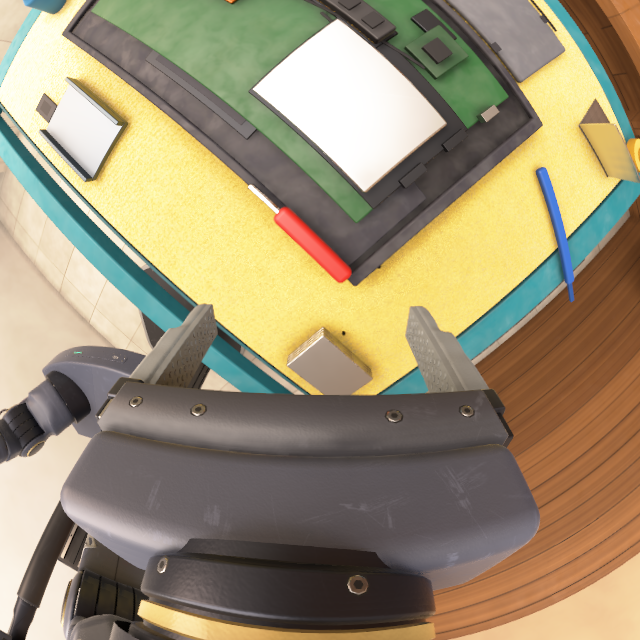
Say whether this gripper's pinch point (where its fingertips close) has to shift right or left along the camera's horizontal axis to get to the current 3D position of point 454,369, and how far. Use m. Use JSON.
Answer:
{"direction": "right", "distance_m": 0.058}

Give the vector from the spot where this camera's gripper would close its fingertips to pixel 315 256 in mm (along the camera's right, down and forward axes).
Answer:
(0, -83, 212)

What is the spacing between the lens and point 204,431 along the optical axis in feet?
0.21

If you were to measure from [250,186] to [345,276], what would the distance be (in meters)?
0.17

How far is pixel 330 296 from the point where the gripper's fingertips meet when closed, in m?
0.31

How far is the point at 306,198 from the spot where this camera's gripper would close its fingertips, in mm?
259

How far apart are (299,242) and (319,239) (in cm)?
2.6

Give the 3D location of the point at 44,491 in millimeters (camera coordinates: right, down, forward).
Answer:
(-1163, 724, 682)

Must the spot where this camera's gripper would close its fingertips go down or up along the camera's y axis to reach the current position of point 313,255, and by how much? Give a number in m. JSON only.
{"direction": "up", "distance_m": 0.084}

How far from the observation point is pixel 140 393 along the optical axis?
0.240ft

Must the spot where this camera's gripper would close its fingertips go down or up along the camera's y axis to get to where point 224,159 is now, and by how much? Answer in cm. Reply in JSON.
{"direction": "up", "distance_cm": 21.2}

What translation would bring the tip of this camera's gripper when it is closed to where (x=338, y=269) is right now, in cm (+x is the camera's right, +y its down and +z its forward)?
(3.0, -6.7, 21.9)

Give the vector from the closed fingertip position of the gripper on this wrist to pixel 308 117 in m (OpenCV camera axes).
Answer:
(-0.008, -0.244, 0.131)

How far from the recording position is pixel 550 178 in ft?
1.16

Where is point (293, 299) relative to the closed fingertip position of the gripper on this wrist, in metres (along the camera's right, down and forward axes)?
(-0.037, -0.033, 0.308)

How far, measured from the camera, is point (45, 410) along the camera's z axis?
46.6cm

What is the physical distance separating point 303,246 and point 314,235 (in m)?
0.02

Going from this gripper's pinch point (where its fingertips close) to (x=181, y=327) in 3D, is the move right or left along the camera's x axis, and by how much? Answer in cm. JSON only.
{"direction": "left", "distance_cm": 6.2}

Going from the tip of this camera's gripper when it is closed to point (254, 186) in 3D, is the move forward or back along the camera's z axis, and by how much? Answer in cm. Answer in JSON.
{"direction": "forward", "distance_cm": 17.5}

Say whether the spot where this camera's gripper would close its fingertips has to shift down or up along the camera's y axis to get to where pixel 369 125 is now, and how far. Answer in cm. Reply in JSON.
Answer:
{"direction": "up", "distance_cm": 23.6}
